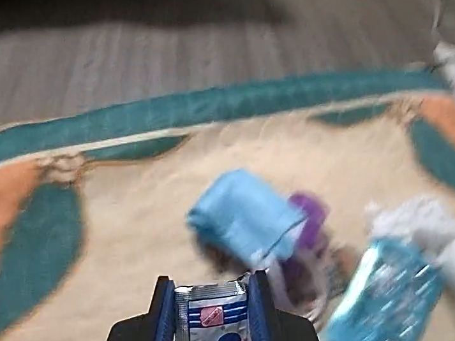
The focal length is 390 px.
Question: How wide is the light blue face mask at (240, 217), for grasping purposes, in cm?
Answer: 7.3 cm

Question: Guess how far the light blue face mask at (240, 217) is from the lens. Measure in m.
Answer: It's 0.264 m away.

